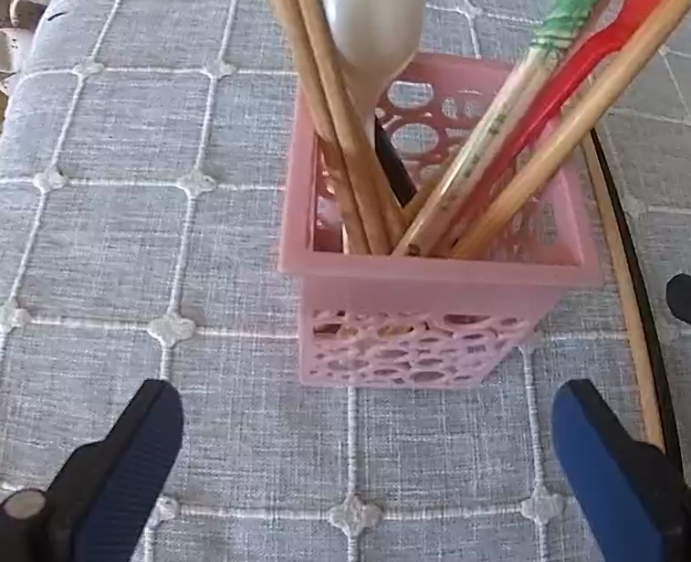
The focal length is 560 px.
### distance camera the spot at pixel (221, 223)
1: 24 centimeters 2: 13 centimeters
1

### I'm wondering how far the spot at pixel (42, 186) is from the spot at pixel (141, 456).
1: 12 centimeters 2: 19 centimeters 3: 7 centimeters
2

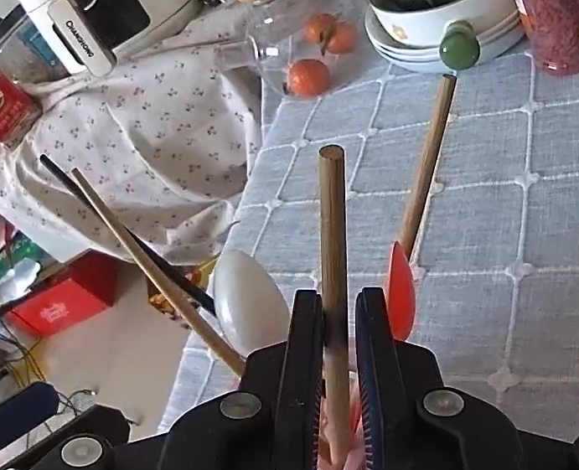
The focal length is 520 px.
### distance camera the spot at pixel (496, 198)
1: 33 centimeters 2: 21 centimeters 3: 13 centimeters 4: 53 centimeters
1

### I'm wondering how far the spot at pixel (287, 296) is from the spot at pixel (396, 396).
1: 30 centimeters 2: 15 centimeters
1

